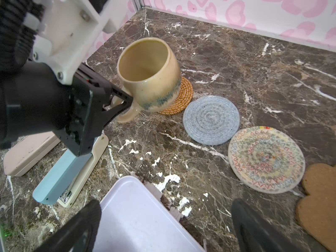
### gripper pushed 0.32 m where it points... still short of the pink case @ (28,157)?
[A] Yes
[B] No
B

### By how much should the gripper move forward to bring its tips level with the blue stapler @ (66,174)?
[A] 1.447 m
[B] 0.301 m
[C] 0.137 m
[D] 0.660 m
C

### Is the gap between the fingertips and the orange-tan coaster @ (184,96) smaller than 0.2 m?
[A] Yes
[B] No
B

### Give the distance from the end effector fingertips to the grey-blue coaster @ (210,119).
[A] 0.092 m
[B] 0.060 m
[C] 0.218 m
[D] 0.142 m
C

### What lateral offset do the fingertips have to make up to be aligned with the cream coaster @ (266,160)?
[A] right: 0.167 m
[B] left: 0.167 m
A

### Can you tell me the distance from the gripper's fingers to the tray @ (139,218)?
[A] 0.185 m
[B] 0.400 m
A

### Camera view: the pink case @ (28,157) left or right of the gripper?
[A] left
[B] right
A

